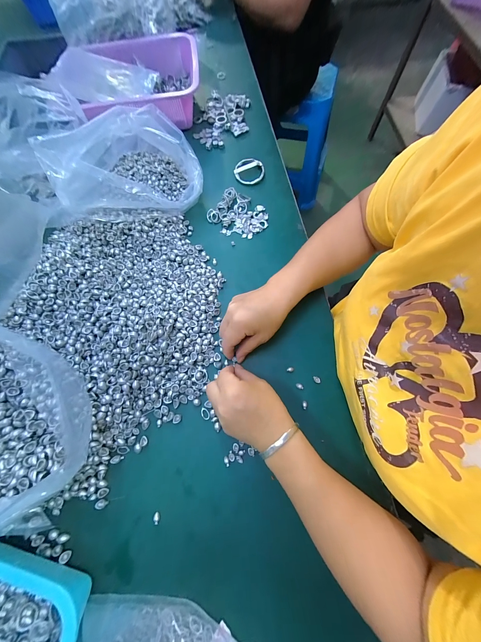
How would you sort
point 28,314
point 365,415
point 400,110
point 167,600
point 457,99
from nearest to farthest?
point 365,415 → point 167,600 → point 28,314 → point 457,99 → point 400,110

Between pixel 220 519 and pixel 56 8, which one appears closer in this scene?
pixel 220 519

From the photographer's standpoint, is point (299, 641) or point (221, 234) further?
point (221, 234)

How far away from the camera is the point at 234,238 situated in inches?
16.50

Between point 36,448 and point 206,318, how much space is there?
253 mm

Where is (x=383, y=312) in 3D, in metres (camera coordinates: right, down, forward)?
(0.141, -0.008, 0.227)

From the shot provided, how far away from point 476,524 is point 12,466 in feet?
1.313

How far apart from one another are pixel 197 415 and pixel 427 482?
248 millimetres

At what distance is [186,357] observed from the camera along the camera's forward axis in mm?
342

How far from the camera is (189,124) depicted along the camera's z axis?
1.615 feet

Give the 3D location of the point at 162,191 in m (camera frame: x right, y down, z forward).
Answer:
(-0.142, -0.234, 0.418)

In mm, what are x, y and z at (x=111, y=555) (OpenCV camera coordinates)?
(-153, 278, 274)

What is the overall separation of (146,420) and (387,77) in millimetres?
2229

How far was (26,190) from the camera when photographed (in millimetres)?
463

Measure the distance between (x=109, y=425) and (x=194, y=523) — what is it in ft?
0.533

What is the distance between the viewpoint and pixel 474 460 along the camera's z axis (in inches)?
5.63

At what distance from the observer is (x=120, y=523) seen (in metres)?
0.284

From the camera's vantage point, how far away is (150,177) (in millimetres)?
414

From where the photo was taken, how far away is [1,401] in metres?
0.277

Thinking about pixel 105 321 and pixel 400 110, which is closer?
pixel 105 321

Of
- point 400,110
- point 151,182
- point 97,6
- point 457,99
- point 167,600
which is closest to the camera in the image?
point 167,600

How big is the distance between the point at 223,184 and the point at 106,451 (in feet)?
1.609

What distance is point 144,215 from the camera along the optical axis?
1.347 feet
